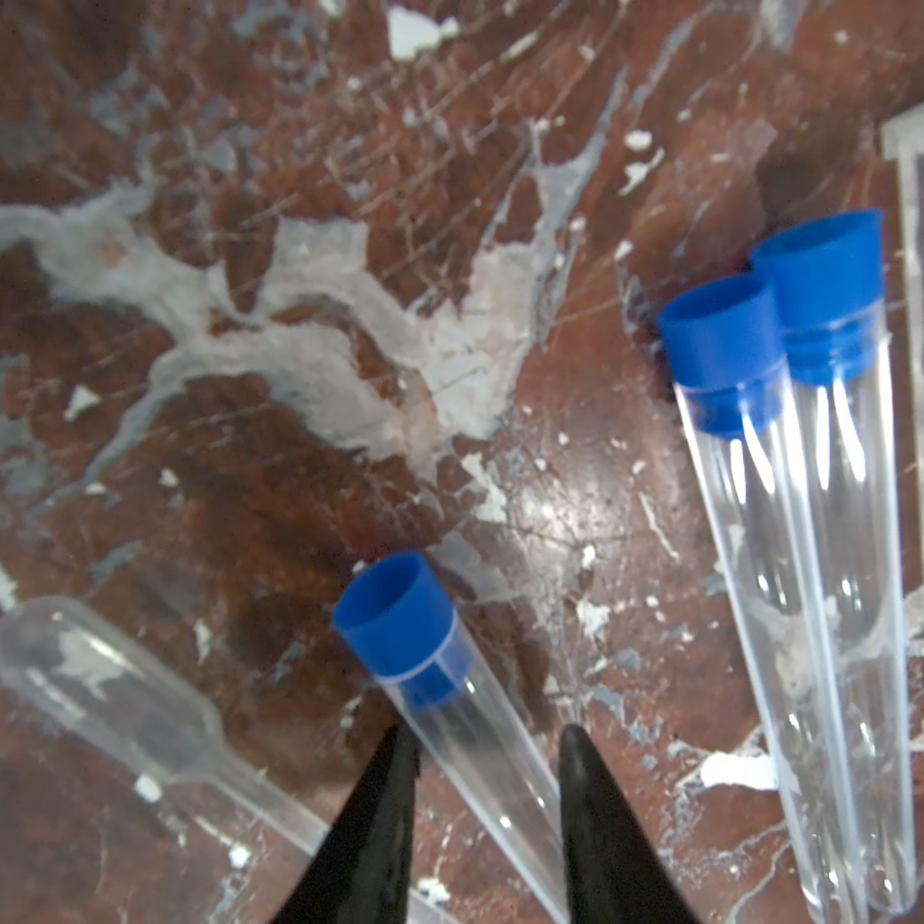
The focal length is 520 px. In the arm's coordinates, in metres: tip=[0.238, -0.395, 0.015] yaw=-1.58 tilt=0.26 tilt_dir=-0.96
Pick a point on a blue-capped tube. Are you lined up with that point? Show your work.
Blue-capped tube: pixel (717, 325)
Where the gripper would land: (478, 745)
Gap right in the image ~ 0.030 m
Gap up in the image ~ 0.072 m
Image right, in the arm's axes = (cos(yaw), sin(yaw)) = (cos(-1.58), sin(-1.58)) = (-0.009, -1.000)
Image up, in the arm's axes = (-sin(yaw), cos(yaw)) = (1.000, -0.009)
Move = gap right * image right + gap up * image up = 0.030 * (-0.009, -1.000) + 0.072 * (1.000, -0.009) = (0.072, -0.031) m
Target = tip + move = (0.238, -0.395) + (0.072, -0.031) = (0.310, -0.426) m
Length of the move = sqrt(0.072**2 + (-0.031)**2) = 0.078 m
Lined up (within 0.02 m)? 0.078 >= 0.02, so no
